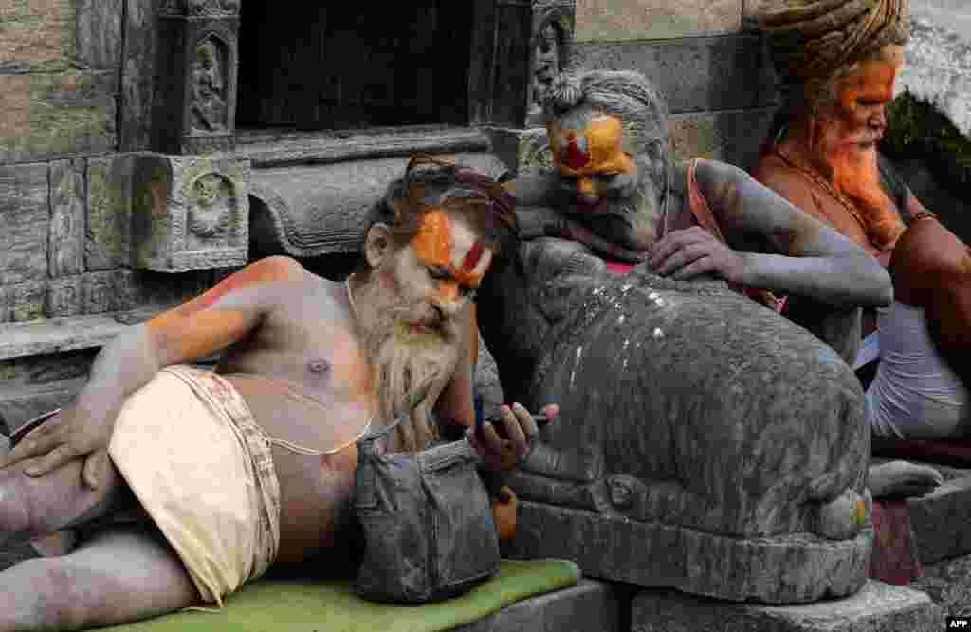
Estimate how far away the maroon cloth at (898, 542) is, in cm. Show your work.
Edges: (897, 499), (896, 584)
Real size ≈ 23.6 cm
Size in the image = √((897 − 896)² + (584 − 499)²) = 85 px
Focal length ≈ 3720 px
Depth = focal length × real size / size in the image = 3720 × 23.6 / 85 = 1032.8 cm
